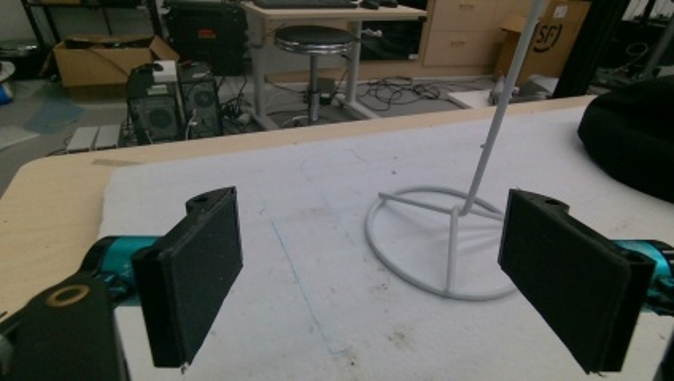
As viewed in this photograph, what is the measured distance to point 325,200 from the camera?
32.9 centimetres

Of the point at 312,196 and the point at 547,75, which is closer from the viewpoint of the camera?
the point at 312,196

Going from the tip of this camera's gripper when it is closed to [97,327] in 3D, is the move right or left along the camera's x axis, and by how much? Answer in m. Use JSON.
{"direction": "left", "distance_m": 0.045}

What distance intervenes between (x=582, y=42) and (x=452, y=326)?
1494 mm

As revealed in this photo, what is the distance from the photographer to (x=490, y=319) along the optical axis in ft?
0.743

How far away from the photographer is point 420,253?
278 mm

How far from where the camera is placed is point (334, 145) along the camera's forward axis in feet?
1.398

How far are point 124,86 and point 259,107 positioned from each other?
966 mm

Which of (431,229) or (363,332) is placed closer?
(363,332)

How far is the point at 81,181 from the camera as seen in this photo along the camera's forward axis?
356 millimetres

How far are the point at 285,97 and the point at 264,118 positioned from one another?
507 millimetres

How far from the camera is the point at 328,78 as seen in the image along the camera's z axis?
2517 mm

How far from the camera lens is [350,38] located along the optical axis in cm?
135.8

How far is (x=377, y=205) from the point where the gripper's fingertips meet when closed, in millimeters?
211

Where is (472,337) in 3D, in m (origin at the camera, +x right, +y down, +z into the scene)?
(0.085, 0.092, 0.215)

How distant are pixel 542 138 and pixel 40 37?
301.2 cm

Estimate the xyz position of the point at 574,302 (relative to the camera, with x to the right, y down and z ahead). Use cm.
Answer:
(5.3, 2.5, 7.6)

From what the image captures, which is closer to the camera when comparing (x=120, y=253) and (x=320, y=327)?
(x=120, y=253)

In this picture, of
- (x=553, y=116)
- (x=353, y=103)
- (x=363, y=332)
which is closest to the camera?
(x=363, y=332)

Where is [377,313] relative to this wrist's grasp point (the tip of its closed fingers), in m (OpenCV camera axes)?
(0.017, 0.073, 0.113)

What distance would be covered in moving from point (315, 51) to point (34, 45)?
2190mm

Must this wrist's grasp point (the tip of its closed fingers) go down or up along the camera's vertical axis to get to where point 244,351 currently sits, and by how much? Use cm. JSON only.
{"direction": "down", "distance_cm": 8.6}

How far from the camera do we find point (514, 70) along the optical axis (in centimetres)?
21.0

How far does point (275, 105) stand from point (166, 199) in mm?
1973

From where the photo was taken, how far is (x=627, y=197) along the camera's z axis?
36.7cm

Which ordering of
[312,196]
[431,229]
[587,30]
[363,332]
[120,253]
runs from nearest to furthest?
1. [120,253]
2. [363,332]
3. [431,229]
4. [312,196]
5. [587,30]

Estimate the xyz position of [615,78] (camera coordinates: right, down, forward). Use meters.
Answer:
(2.411, -0.971, 2.961)
